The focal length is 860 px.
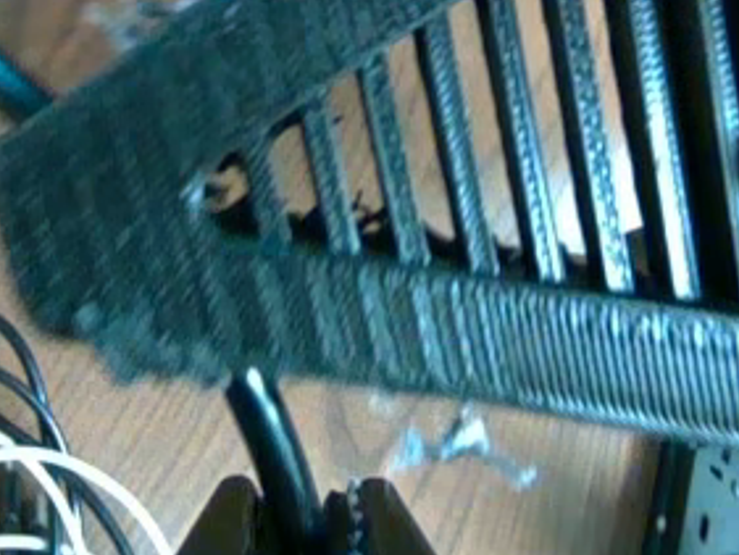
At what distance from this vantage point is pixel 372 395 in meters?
0.412

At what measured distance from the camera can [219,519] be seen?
82 millimetres

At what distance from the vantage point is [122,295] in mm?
59

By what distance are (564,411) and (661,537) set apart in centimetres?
45.6

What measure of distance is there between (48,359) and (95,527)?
0.219 feet

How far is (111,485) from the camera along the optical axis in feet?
1.048

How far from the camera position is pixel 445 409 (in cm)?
43.5

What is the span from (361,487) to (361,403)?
32.0 centimetres

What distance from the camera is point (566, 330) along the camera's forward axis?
0.200ft

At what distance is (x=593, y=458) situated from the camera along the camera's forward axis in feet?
1.585

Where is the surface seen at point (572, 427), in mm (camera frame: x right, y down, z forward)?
(109, 81, 482)

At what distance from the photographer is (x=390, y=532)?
0.079 m

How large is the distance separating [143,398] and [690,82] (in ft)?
1.033

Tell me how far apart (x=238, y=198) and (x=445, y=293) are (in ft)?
0.052

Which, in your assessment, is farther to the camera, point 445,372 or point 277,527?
point 277,527

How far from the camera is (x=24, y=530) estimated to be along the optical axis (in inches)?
12.02

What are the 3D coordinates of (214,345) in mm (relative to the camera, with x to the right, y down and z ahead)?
(-11, 5, 60)

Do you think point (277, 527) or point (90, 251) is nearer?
point (90, 251)

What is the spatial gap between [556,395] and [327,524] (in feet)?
0.110

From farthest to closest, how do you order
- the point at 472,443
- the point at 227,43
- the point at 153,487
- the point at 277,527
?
the point at 472,443 → the point at 153,487 → the point at 277,527 → the point at 227,43

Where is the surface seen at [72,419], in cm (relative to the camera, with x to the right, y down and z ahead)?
(-11.6, 5.5, 32.9)

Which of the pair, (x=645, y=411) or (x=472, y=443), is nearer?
(x=645, y=411)

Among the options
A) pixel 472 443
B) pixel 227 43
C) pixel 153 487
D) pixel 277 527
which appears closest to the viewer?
pixel 227 43
